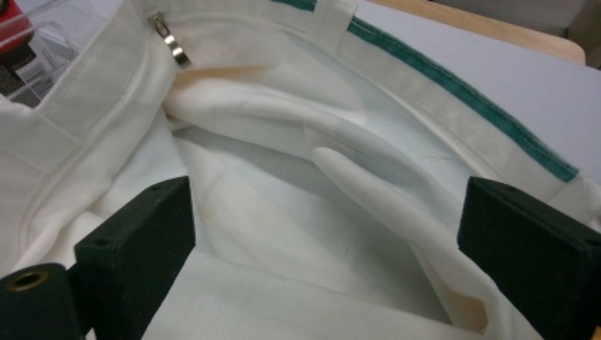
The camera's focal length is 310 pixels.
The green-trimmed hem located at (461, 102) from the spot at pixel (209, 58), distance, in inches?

Roughly 6.8 inches in a straight line.

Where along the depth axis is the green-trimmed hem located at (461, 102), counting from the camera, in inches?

Roughly 7.1 inches.

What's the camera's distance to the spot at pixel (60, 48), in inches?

I'd say 9.1 inches.

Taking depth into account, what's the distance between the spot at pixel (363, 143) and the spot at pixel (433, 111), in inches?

It's about 2.0 inches.

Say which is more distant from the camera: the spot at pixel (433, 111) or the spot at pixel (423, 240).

The more distant is the spot at pixel (433, 111).

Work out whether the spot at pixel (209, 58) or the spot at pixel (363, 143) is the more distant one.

The spot at pixel (209, 58) is farther.

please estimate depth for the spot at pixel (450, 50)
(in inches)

13.1 inches or so.

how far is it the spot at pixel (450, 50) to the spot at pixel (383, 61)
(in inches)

About 7.6 inches, straight-line.

